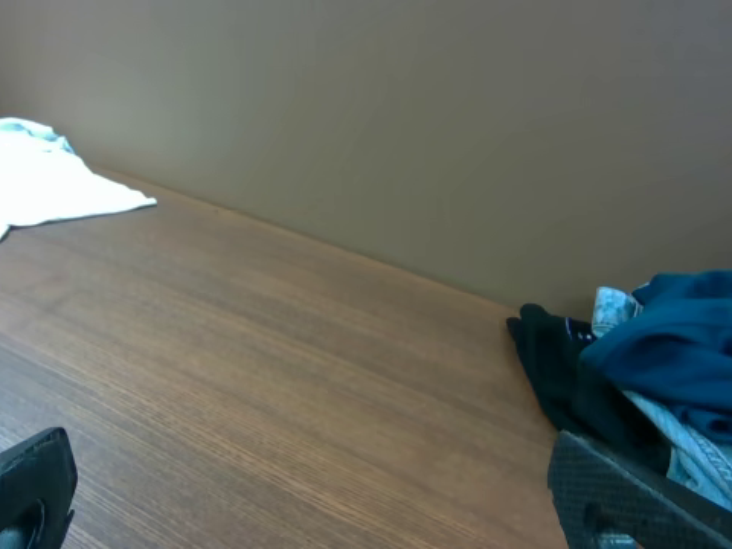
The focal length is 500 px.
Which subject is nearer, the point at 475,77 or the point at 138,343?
the point at 138,343

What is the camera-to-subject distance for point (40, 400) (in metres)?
0.314

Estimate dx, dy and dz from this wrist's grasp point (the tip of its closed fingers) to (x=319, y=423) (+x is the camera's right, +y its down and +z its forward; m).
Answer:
(-0.026, 0.075, 0.267)

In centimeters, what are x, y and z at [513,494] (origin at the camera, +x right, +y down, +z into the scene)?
(10.0, 15.0, 34.6)

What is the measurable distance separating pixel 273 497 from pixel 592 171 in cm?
45.2

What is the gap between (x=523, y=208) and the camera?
1.883 feet

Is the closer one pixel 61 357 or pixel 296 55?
pixel 61 357

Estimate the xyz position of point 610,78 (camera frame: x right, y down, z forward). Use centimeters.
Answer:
(23.9, -19.2, 50.3)

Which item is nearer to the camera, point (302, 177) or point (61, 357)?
point (61, 357)

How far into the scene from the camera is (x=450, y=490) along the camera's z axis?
33.6 cm

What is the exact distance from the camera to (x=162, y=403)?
340 millimetres

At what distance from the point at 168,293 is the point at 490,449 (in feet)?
1.043

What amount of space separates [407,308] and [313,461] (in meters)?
0.251

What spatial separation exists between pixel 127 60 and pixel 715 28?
26.66 inches

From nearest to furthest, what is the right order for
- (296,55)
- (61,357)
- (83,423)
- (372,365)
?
(83,423)
(61,357)
(372,365)
(296,55)

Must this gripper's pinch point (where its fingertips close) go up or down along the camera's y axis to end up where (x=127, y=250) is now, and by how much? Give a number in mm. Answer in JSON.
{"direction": "up", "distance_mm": 60}

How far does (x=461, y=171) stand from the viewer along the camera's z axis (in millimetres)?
579

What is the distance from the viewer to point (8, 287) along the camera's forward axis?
0.413 metres

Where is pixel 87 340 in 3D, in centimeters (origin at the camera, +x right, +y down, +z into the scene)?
(-22.3, 5.3, 37.7)

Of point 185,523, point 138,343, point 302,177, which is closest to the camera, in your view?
point 185,523

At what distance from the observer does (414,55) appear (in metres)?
0.547

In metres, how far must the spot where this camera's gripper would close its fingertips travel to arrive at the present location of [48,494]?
0.049

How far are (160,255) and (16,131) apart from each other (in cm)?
38.7

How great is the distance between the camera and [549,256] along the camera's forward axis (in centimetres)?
58.6

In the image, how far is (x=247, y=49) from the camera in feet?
1.972

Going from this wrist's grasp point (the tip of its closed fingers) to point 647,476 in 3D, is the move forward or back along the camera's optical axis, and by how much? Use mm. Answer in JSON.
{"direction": "back", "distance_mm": 18}

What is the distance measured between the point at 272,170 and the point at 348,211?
0.387 feet
